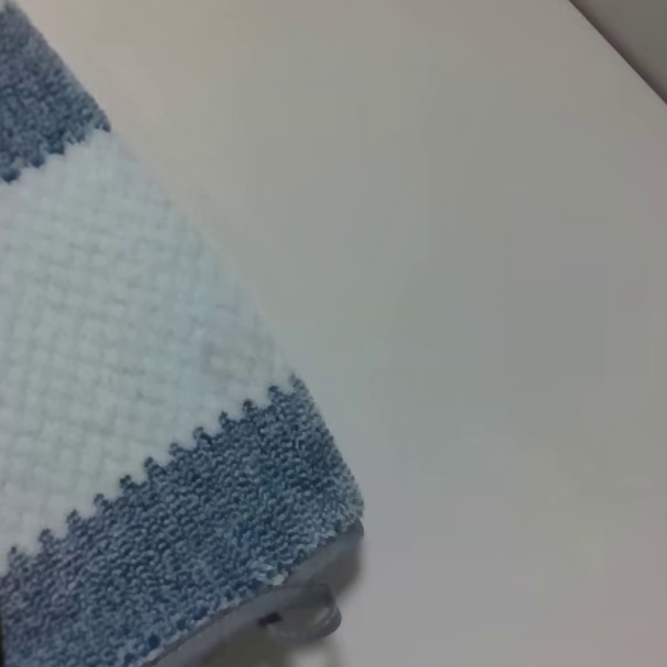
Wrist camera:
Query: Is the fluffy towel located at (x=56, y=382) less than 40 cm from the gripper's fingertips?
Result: Yep.
